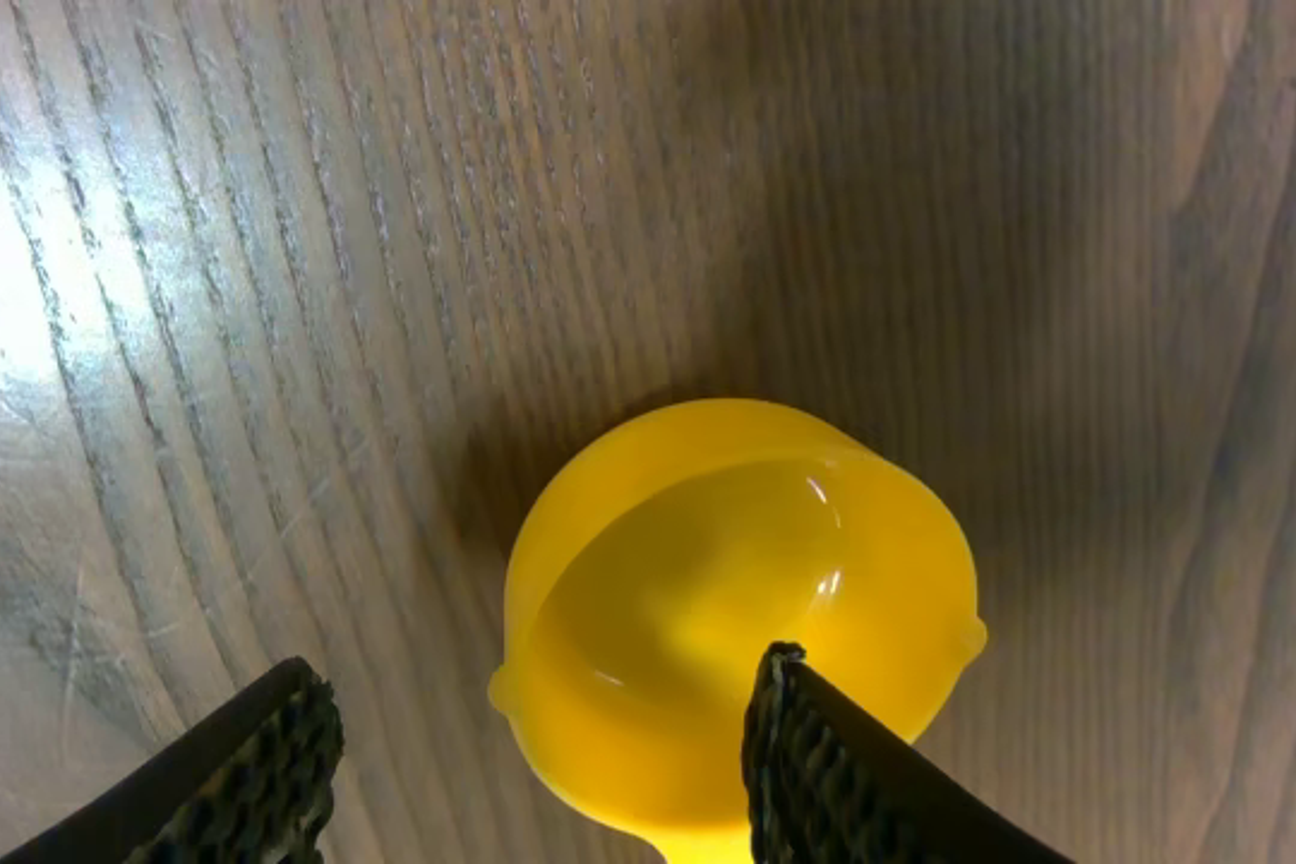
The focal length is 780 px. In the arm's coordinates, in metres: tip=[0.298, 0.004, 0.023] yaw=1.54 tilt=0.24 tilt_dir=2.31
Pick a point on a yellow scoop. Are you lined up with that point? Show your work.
Yellow scoop: at (726, 536)
Where the gripper would land: (501, 583)
Offset right in the image ≈ 0.035 m
Offset up in the image ≈ 0.008 m
Image right, in the arm's axes = (cos(yaw), sin(yaw)) = (cos(1.54), sin(1.54)) = (0.031, 1.000)
Image up, in the arm's axes = (-sin(yaw), cos(yaw)) = (-1.000, 0.031)
Move = offset right · image right + offset up · image up = 0.035 · (0.031, 1.000) + 0.008 · (-1.000, 0.031) = (-0.007, 0.035) m
Target = tip + move = (0.298, 0.004) + (-0.007, 0.035) = (0.291, 0.039) m
Distance to move = √((-0.007)² + 0.035²) = 0.036 m
Lined up (within 0.02 m)? 0.036 ≥ 0.02, so no
